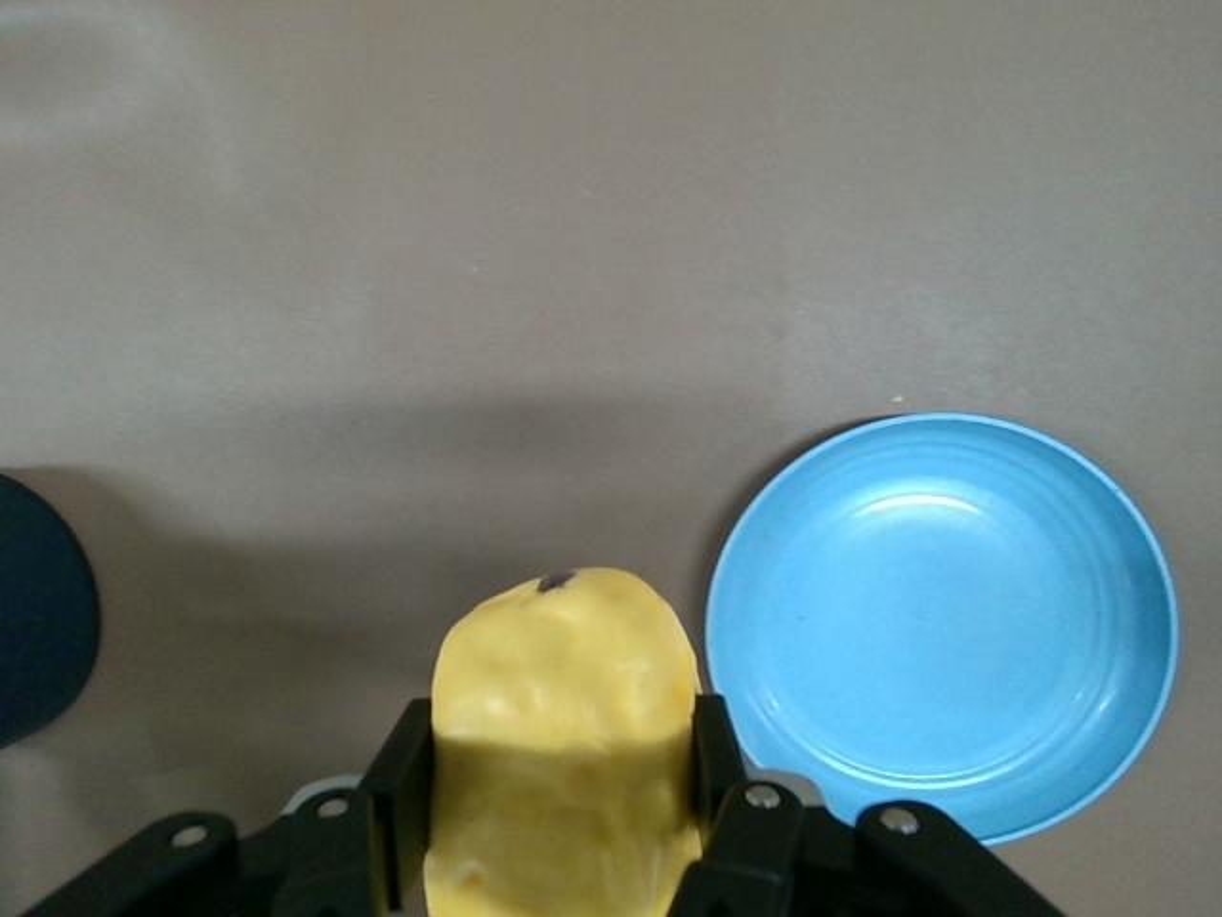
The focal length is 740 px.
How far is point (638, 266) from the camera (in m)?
0.349
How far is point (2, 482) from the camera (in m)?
0.400
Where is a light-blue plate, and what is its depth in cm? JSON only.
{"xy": [944, 629], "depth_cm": 34.0}
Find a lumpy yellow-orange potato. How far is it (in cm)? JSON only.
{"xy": [566, 682], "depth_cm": 13.2}
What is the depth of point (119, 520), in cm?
40.2
